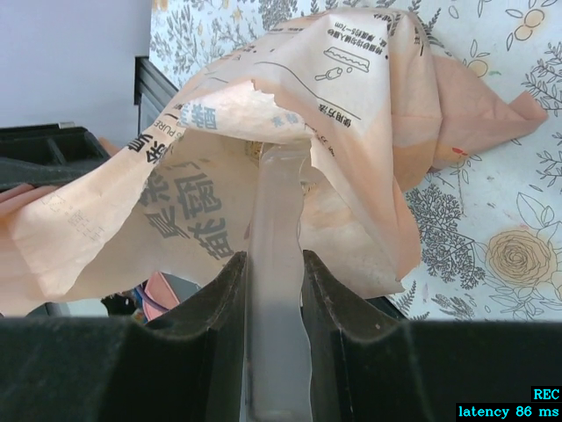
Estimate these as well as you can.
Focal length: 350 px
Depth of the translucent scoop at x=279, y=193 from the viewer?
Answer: 5.9 inches
